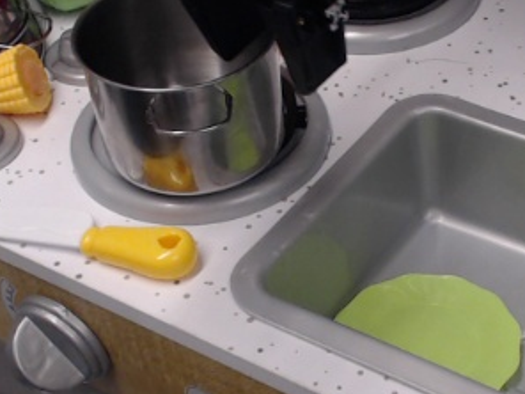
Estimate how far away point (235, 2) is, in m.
0.486
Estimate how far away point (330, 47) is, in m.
0.462
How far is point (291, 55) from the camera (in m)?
0.446
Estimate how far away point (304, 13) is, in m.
0.428
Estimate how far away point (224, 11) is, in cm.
48.3
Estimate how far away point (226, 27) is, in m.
0.488
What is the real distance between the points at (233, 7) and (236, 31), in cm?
1.1
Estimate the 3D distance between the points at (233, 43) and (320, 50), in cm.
5.8
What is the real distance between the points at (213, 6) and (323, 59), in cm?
5.9
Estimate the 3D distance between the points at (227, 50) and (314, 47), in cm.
6.0
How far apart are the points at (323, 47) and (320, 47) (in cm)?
0.2
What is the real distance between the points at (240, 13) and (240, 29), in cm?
0.8
